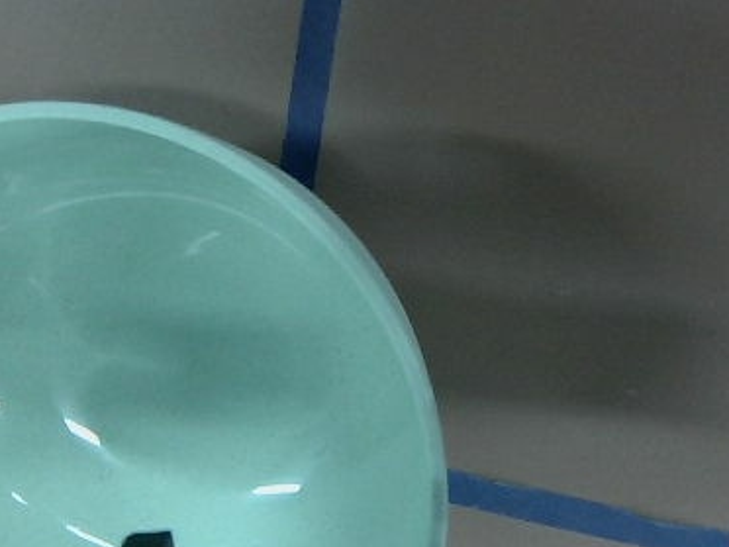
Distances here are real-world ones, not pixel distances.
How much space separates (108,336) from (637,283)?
135mm

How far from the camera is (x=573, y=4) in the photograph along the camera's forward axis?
0.21 m

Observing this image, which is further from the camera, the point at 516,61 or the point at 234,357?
the point at 234,357

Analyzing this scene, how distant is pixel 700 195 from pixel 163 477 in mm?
154

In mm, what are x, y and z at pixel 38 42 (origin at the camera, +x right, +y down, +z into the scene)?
(-85, -61, 236)

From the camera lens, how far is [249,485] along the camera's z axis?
0.24 metres

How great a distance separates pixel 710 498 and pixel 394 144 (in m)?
0.12

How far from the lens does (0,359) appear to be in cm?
23.5

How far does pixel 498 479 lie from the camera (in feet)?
0.79

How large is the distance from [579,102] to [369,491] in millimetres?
105

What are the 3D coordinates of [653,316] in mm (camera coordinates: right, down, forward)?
(71, 11, 224)

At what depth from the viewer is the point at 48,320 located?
0.24m

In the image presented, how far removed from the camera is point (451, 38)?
217mm

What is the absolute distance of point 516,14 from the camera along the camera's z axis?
0.699 ft

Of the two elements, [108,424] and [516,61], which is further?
[108,424]

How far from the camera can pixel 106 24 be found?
23.2 centimetres

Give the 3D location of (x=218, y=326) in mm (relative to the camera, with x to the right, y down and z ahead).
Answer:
(-37, 13, 235)

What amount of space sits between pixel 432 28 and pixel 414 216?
0.05 metres

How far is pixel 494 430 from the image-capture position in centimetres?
23.9

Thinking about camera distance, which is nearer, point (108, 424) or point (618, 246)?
point (618, 246)

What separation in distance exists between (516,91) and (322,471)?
10.6cm
